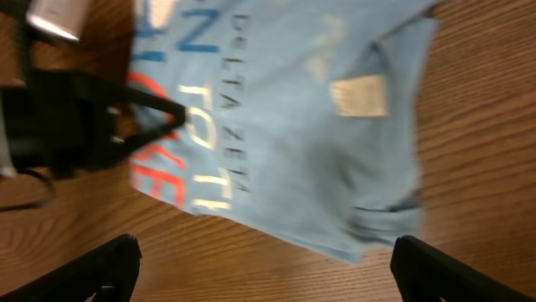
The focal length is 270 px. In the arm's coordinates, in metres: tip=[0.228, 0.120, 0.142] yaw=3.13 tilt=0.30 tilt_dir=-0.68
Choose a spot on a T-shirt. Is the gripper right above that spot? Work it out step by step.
T-shirt: pixel (291, 72)
Spot straight below the gripper: (305, 153)
Offset right in the image ≈ -0.014 m
Offset up in the image ≈ 0.064 m
Image right, in the arm's axes = (cos(yaw), sin(yaw)) = (cos(3.13), sin(3.13)) = (-1.000, 0.012)
Image up, in the arm's axes = (-sin(yaw), cos(yaw)) = (-0.012, -1.000)
Move = offset right × image right + offset up × image up = -0.014 × (-1.000, 0.012) + 0.064 × (-0.012, -1.000) = (0.013, -0.064) m
Goal = tip + move = (0.228, 0.120) + (0.013, -0.064) = (0.241, 0.056) m
Distance to move = √(0.013² + (-0.064)²) = 0.065 m
Lined up (within 0.02 m)? 0.065 ≥ 0.02, so no
